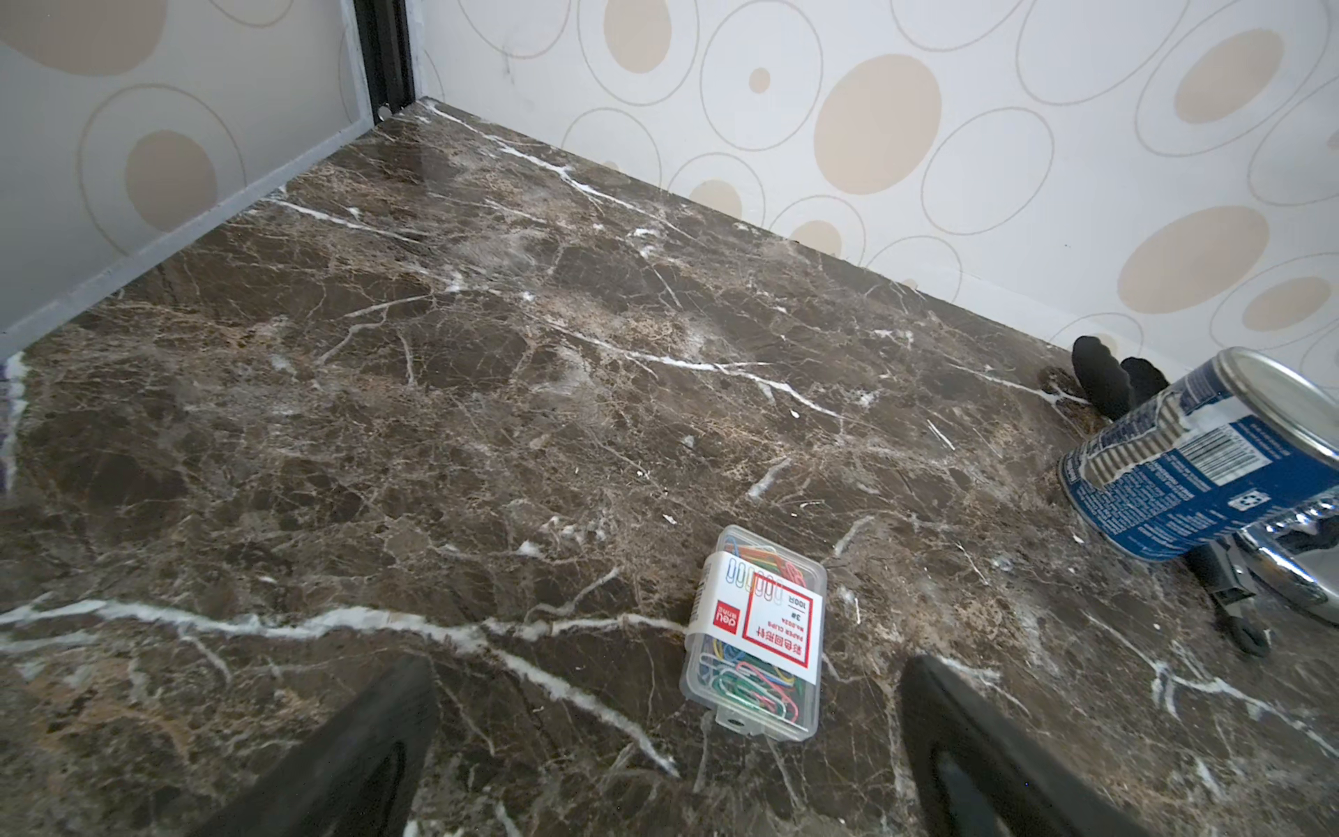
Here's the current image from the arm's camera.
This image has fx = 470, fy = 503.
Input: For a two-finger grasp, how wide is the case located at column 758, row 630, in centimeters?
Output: 5.7 centimeters
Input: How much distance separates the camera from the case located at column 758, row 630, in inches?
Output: Close to 7.5 inches.
